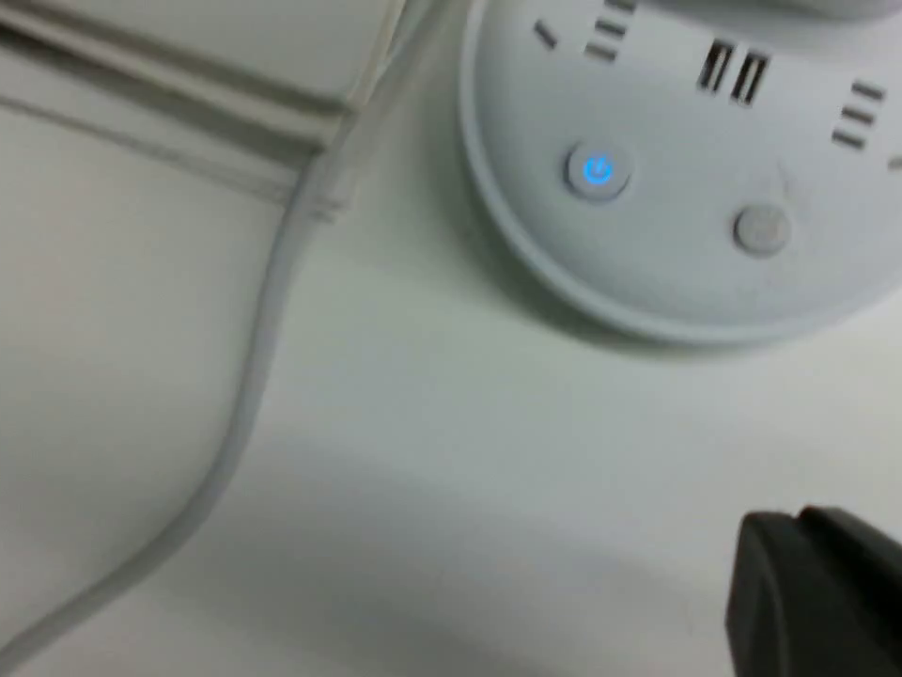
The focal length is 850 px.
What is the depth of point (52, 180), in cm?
25.7
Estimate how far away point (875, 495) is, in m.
0.234
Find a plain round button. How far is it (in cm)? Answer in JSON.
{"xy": [765, 227], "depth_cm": 20.9}
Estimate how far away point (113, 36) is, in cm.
22.3
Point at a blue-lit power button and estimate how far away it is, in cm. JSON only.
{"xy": [598, 161], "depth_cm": 21.3}
